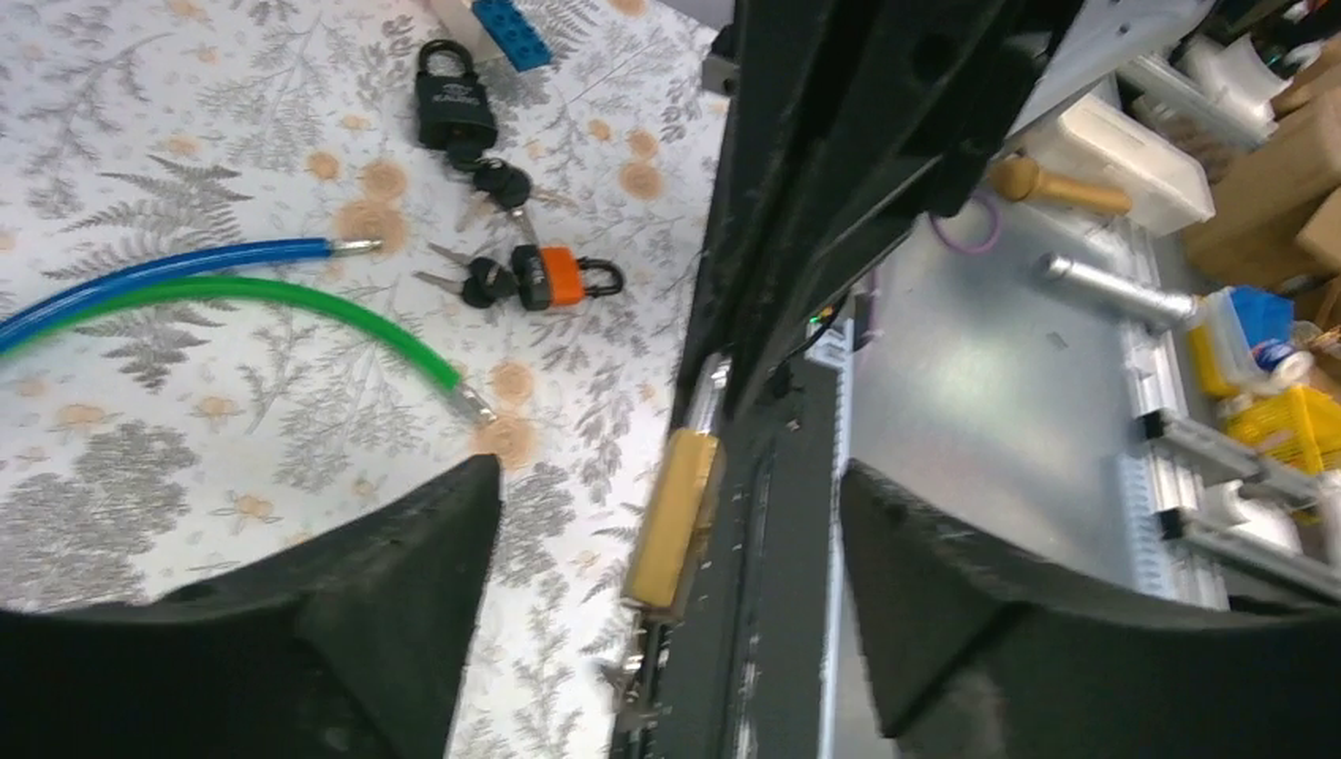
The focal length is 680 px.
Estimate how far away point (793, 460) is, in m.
0.523
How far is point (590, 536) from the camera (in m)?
0.439
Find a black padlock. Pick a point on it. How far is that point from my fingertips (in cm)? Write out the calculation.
Where the fingertips would meet: at (663, 472), depth: about 14.9 cm
Black padlock: at (459, 127), depth: about 49.0 cm
Forward = object depth - fingertip depth = 49.0 - 14.9 = 34.1 cm
Right of the fingertips: about -15.3 cm
Down from the fingertips: about -20.7 cm
Distance = sqrt(forward^2 + right^2 + down^2) = sqrt(34.1^2 + (-15.3)^2 + (-20.7)^2) = 42.7 cm
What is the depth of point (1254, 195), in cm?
253.1
